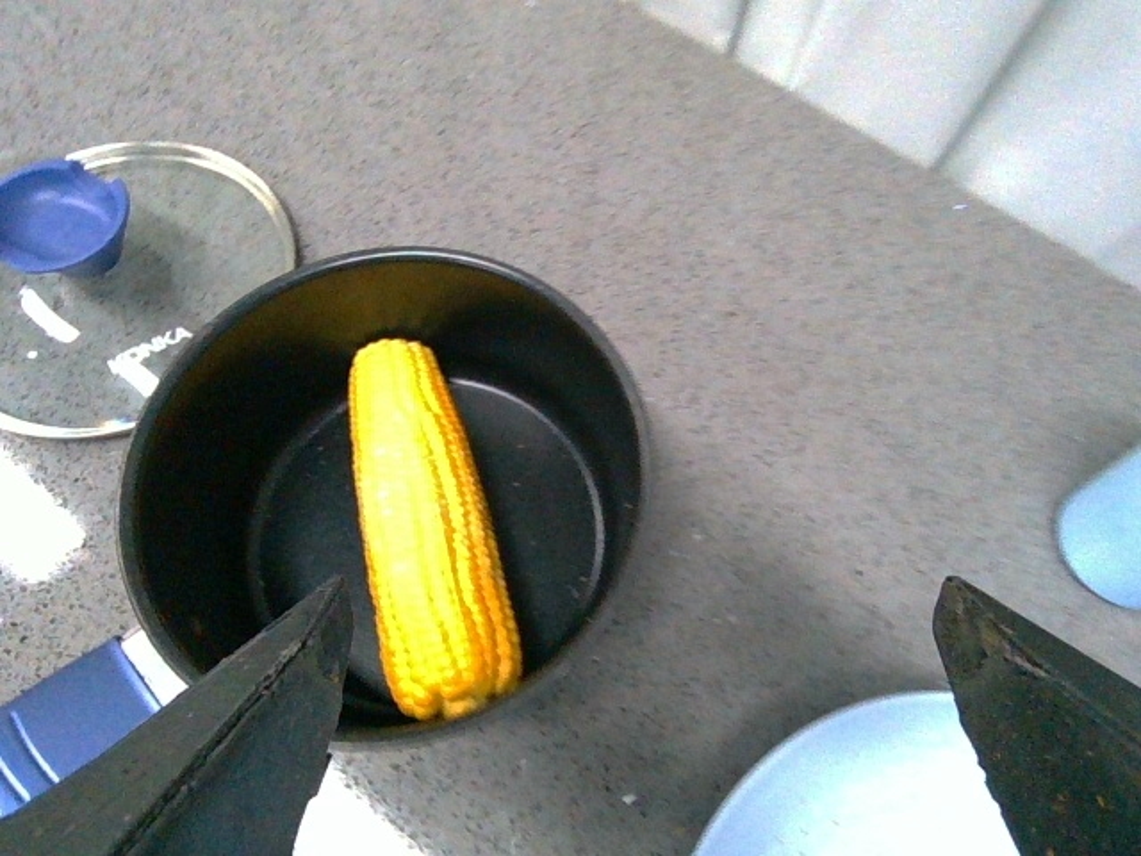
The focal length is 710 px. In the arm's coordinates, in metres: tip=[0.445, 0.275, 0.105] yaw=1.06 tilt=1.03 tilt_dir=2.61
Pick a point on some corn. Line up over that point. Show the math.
Corn: at (446, 619)
Where the gripper would land: (571, 743)
Gap right in the image ≈ -0.045 m
Gap up in the image ≈ 0.032 m
Image right, in the arm's axes = (cos(yaw), sin(yaw)) = (cos(1.06), sin(1.06)) = (0.489, 0.872)
Image up, in the arm's axes = (-sin(yaw), cos(yaw)) = (-0.872, 0.489)
Move = gap right × image right + gap up × image up = -0.045 × (0.489, 0.872) + 0.032 × (-0.872, 0.489) = (-0.050, -0.024) m
Target = tip + move = (0.445, 0.275) + (-0.050, -0.024) = (0.395, 0.251) m
Length of the move = √((-0.050)² + (-0.024)²) = 0.055 m
Lined up before the move (within 0.02 m)? 0.055 ≥ 0.02, so no
